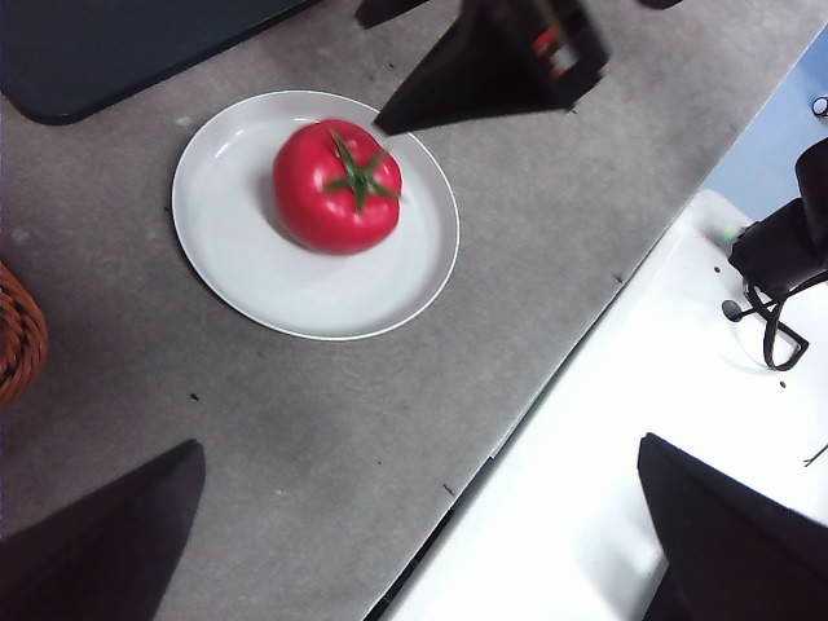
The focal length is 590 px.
<question>how much further forward from the fingertips to the plate @ (246,260)
A: 14.1cm
B: 46.4cm
C: 25.5cm</question>
<answer>C</answer>
<question>Check: the plate @ (246,260) lies to the left of the end effector?
A: No
B: Yes</question>
<answer>B</answer>
